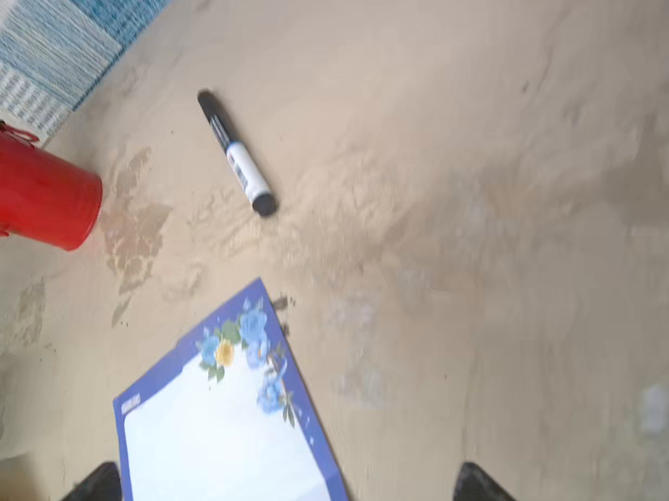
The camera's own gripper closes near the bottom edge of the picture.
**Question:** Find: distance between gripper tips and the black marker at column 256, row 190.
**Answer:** 7.8 in

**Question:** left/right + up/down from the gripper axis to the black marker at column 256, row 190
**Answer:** 1.0 in left / 1.0 in up

